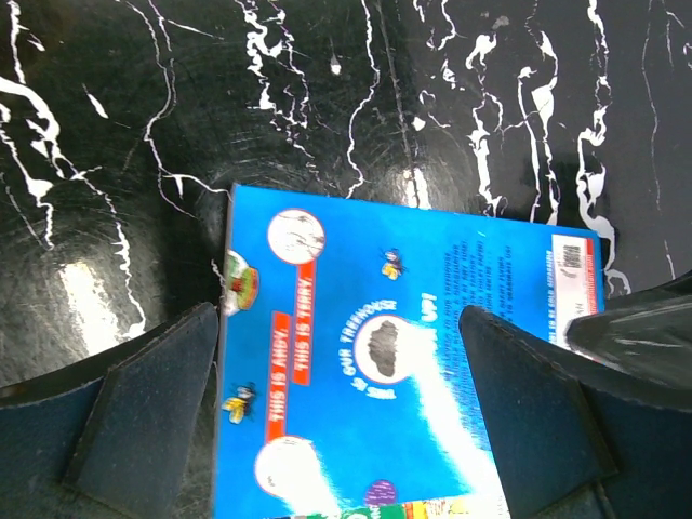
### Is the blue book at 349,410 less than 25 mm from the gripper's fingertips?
No.

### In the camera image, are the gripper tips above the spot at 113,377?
Yes.

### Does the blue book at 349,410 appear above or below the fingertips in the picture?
Below.

